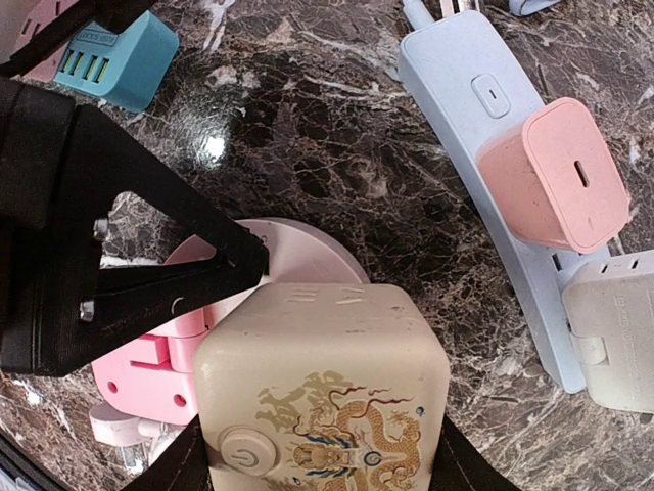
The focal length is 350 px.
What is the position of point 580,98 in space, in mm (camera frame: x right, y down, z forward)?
(137, -76, 135)

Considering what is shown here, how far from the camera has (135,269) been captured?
10.4 cm

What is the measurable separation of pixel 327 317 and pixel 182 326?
0.064 metres

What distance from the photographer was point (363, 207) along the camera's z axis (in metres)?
0.153

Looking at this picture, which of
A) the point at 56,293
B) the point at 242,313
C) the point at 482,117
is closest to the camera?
the point at 56,293

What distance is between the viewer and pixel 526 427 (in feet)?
0.497

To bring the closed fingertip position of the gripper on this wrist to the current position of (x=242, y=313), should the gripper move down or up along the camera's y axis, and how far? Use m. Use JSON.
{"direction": "up", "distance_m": 0.036}

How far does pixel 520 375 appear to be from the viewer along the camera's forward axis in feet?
0.492

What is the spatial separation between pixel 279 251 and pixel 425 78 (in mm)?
86

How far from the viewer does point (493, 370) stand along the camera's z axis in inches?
5.97

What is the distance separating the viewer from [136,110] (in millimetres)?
159

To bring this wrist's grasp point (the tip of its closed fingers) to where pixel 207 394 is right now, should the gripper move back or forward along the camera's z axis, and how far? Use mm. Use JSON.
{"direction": "back", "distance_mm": 25}

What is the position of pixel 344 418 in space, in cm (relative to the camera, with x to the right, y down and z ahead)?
(0.6, 3.6, 6.6)

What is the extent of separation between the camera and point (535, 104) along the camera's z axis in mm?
114

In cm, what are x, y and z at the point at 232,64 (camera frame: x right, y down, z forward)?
(-4.2, -9.0, 15.4)

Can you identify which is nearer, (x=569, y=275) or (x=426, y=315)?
(x=569, y=275)

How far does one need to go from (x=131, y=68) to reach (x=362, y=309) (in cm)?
14.7

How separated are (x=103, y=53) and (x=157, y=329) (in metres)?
0.132

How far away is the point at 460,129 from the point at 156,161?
104 mm

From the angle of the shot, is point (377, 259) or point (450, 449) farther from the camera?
point (377, 259)

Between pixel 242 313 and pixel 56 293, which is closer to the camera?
pixel 56 293

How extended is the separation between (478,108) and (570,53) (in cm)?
9.0

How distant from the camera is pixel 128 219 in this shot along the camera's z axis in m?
0.167

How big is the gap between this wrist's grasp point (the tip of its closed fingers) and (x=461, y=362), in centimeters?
9.1

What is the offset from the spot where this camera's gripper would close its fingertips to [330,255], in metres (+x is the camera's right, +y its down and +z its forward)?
(0.004, -0.049, 0.031)

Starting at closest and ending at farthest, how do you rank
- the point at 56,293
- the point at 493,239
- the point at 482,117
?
the point at 56,293 < the point at 482,117 < the point at 493,239

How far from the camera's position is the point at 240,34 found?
0.500 ft
